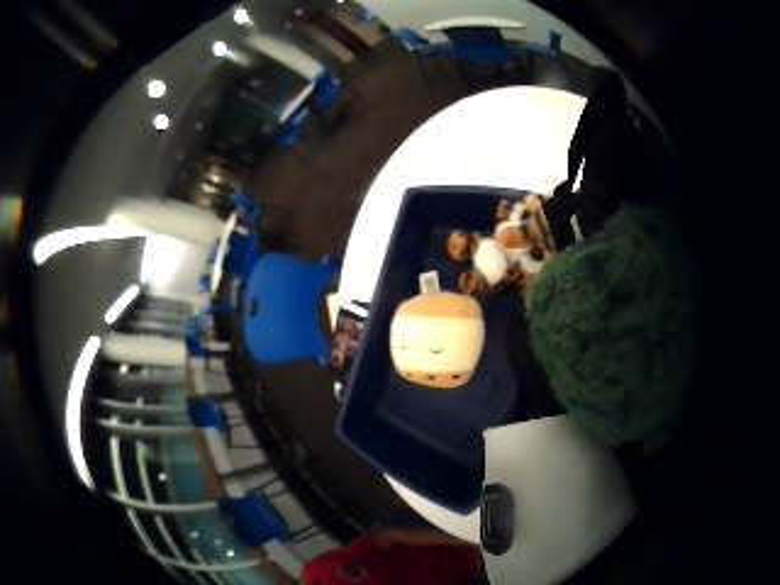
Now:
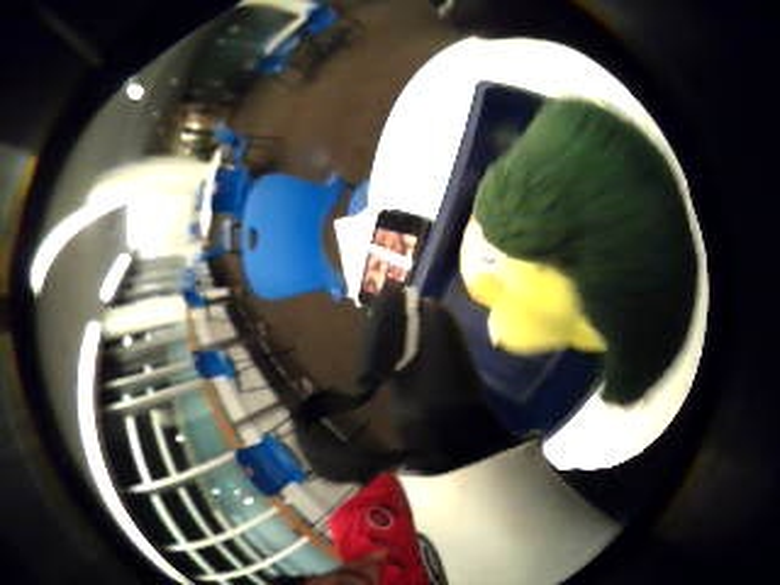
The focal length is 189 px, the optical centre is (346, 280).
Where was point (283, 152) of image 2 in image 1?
[291, 225]
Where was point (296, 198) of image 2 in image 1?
[295, 274]
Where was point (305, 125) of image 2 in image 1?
[313, 200]
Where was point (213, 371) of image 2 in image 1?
[204, 421]
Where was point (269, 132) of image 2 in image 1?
[282, 202]
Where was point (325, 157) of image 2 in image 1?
[329, 231]
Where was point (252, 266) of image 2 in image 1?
[251, 331]
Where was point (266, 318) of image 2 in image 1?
[265, 378]
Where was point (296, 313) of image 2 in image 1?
[293, 376]
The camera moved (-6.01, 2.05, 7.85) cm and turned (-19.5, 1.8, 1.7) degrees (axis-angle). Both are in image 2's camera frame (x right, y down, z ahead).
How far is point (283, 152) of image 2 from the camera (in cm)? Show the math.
Same point in image 1: (291, 225)
Lens distortion: too large to triangulate
Estimated depth ≈ 166.7 cm
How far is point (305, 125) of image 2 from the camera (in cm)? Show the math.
Same point in image 1: (313, 200)
Lens distortion: too large to triangulate
Estimated depth ≈ 145.5 cm
